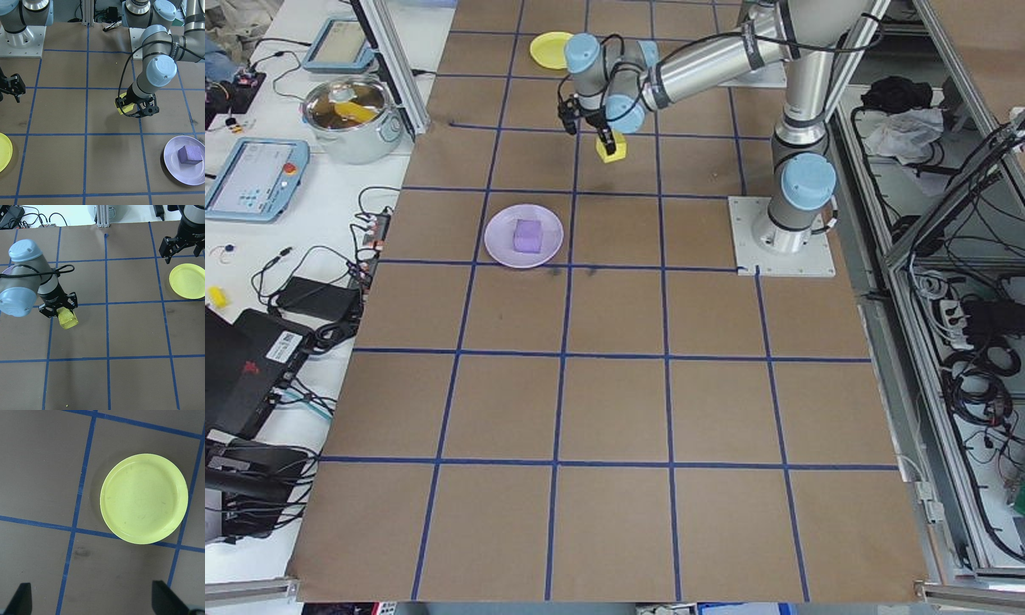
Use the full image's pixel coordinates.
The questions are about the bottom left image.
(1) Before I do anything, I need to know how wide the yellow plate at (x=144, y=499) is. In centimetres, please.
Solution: 18.5 centimetres
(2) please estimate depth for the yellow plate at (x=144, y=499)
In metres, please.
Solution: 0.419 metres
